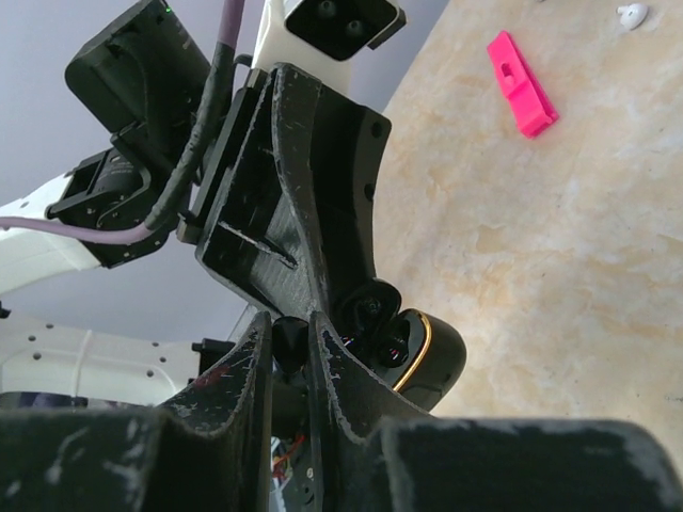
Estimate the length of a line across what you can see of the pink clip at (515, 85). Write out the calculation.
Actual span ≈ 3.2 cm
Opposite edges: (503, 93), (534, 74)
Span in the image = √((534 - 503)² + (93 - 74)²) = 36 px
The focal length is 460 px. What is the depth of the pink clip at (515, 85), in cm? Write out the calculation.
Depth = focal length × actual span / span in the image = 460 × 3.2 / 36 = 40.9 cm
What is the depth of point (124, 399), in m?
0.449
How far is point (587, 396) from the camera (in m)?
0.292
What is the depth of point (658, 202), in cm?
29.7
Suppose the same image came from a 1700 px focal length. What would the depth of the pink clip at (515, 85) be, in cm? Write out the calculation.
Depth = focal length × actual span / span in the image = 1700 × 3.2 / 36 = 151.1 cm
